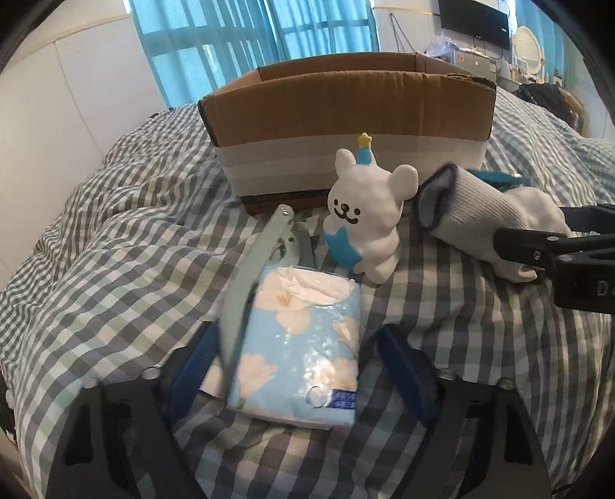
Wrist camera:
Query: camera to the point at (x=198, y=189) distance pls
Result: 221 millimetres.
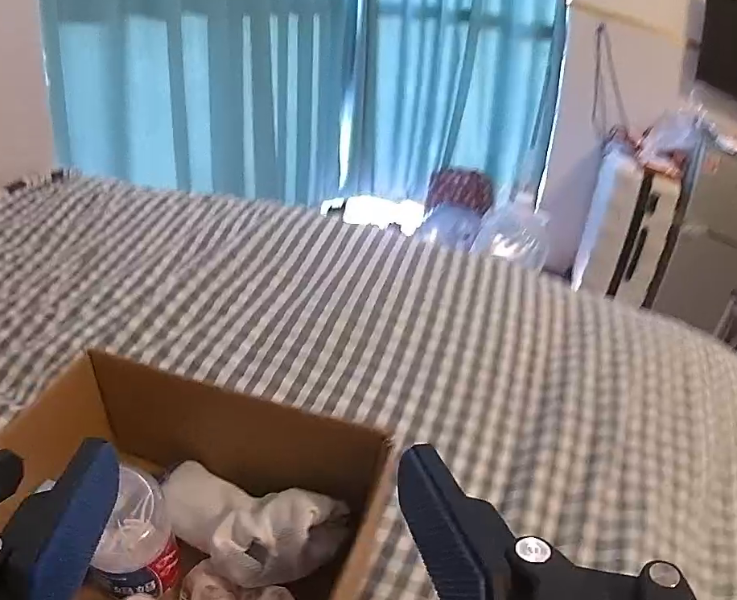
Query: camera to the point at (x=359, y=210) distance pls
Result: 2341 millimetres.
